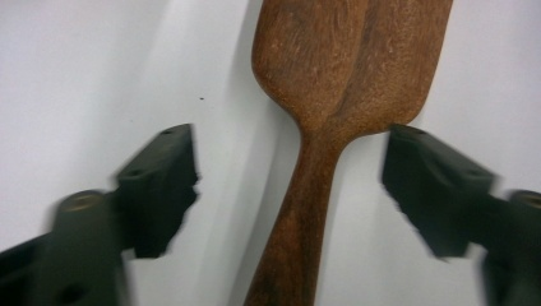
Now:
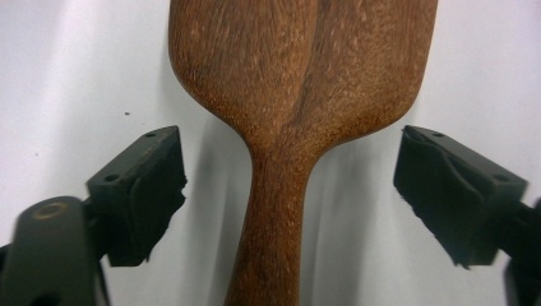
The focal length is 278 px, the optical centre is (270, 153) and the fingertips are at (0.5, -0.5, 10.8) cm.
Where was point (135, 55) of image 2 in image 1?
[213, 56]
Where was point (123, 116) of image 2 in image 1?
[198, 100]
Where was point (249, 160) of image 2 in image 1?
[298, 139]
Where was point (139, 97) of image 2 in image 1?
[212, 88]
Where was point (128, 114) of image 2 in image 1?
[202, 99]
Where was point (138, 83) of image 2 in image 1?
[212, 77]
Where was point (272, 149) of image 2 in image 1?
[319, 132]
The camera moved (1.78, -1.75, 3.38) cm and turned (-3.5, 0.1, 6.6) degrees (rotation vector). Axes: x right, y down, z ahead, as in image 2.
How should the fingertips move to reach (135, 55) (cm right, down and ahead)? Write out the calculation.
Same point in image 1: (213, 56)
Lens distortion: small
Corrected for the turn = (213, 56) rotated by (3.5, -0.1, -6.6) degrees = (199, 44)
Shift in x = 199 − 135 = 64 px
Pixels from centre = 199 − 270 = -71 px
Depth = (focal length × move right − pixels from centre × move ahead) ÷ shift = (278 × 1.78 − (-71) × 3.38) ÷ 64 = (494.84 − (-239.98)) ÷ 64 = 734.82 ÷ 64 = 11.5 cm
Right of the camera = (x − centre x) × depth ÷ focal length = (135 − 270) × 11.5 ÷ 278 = -5.6 cm
Down from the camera = (y − centre y) × depth ÷ focal length = (55 − 153) × 11.5 ÷ 278 = -4.1 cm
From the fingertips = (right, down, depth) − fingertips = (-5.6, -4.1, 11.5) − (0.5, -0.5, 10.8) = (-6.1, -3.6, 0.7) cm
Between the fingers? no
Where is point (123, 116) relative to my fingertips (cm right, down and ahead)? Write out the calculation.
Same point in image 1: (198, 100)
Lens distortion: small
Corrected for the turn = (198, 100) rotated by (3.5, -0.1, -6.6) degrees = (190, 91)
Shift in x = 190 − 123 = 67 px
Pixels from centre = 190 − 270 = -80 px
Depth = (focal length × move right − pixels from centre × move ahead) ÷ shift = (278 × 1.78 − (-80) × 3.38) ÷ 67 = (494.84 − (-270.4)) ÷ 67 = 765.24 ÷ 67 = 11.4 cm
Right of the camera = (x − centre x) × depth ÷ focal length = (123 − 270) × 11.4 ÷ 278 = -6.0 cm
Down from the camera = (y − centre y) × depth ÷ focal length = (116 − 153) × 11.4 ÷ 278 = -1.5 cm
From the fingertips = (right, down, depth) − fingertips = (-6.0, -1.5, 11.4) − (0.5, -0.5, 10.8) = (-6.5, -1.0, 0.6) cm
Between the fingers? no
